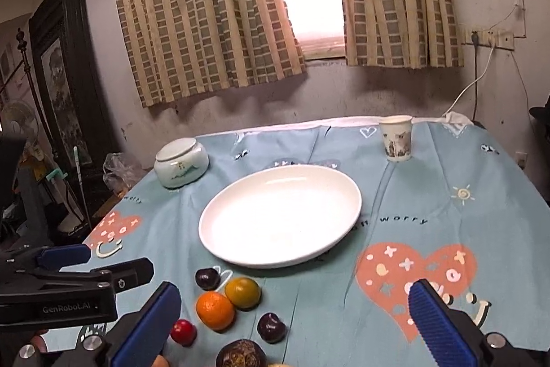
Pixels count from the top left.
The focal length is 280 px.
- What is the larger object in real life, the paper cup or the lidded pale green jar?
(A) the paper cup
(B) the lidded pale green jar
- B
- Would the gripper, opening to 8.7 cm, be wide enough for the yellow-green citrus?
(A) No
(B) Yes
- B
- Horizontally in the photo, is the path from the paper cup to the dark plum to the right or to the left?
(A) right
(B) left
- B
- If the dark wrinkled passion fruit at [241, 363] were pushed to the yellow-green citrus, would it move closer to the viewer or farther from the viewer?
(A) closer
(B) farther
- B
